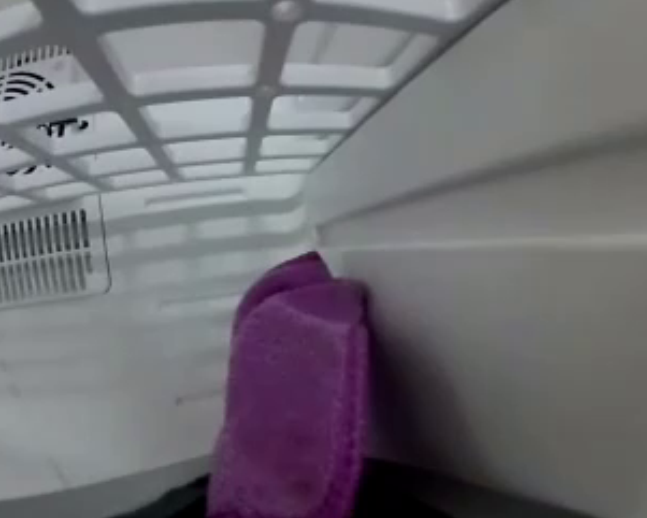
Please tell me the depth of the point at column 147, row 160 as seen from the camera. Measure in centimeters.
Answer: 11 centimeters
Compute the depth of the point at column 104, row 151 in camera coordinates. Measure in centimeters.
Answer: 9 centimeters
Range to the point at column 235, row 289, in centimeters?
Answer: 18 centimeters
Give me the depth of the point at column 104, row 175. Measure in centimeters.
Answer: 11 centimeters
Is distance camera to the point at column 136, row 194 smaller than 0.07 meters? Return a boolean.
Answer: False
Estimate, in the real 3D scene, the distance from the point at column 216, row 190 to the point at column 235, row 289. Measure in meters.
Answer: 0.06 meters
